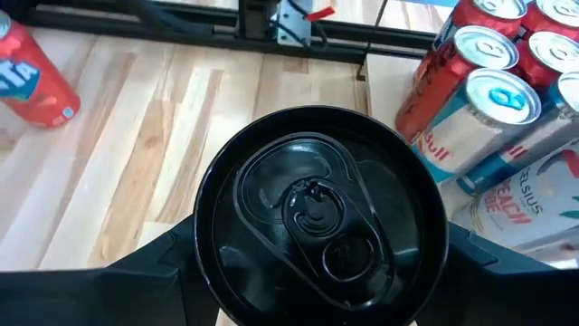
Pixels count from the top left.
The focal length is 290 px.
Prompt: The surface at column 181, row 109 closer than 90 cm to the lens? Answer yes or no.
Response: Yes

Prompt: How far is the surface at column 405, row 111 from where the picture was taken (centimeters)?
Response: 32.3 cm

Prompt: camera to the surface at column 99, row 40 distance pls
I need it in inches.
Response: 17.5 in

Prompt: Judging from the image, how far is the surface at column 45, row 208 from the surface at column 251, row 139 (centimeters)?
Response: 34.9 cm

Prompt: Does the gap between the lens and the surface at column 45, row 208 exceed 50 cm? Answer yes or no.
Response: No

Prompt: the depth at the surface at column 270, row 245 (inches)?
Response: 2.9 in

